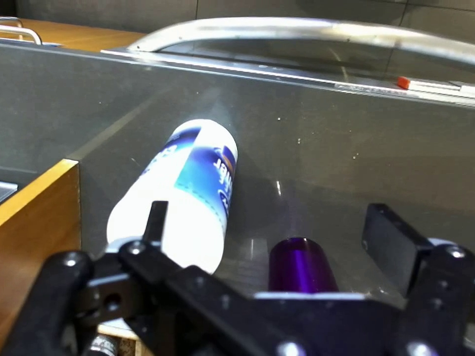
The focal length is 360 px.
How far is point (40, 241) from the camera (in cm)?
36.4
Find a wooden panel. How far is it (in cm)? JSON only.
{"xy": [27, 238], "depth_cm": 34.0}
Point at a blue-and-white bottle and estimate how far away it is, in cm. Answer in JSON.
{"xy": [191, 195], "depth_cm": 22.6}
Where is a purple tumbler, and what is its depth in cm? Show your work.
Position in the image: (302, 267)
Opposite edges: (268, 265), (329, 265)
Span in the image = 329 - 268 = 61 px
Real span ~ 6.4 cm
Depth = focal length * real span / span in the image = 360 * 6.4 / 61 = 37.8 cm
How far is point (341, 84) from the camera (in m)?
0.367
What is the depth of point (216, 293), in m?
0.089
